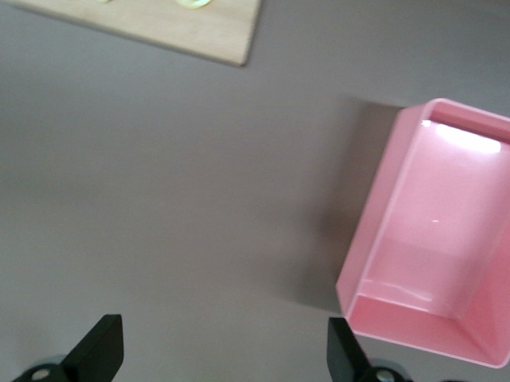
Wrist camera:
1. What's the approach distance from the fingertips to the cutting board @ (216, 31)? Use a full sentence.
The approach-axis offset between the TCP and the cutting board @ (216, 31) is 33.4 cm.
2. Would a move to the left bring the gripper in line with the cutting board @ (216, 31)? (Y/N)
Y
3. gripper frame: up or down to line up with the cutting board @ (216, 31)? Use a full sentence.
In the tool frame, the vertical direction toward the cutting board @ (216, 31) is up.
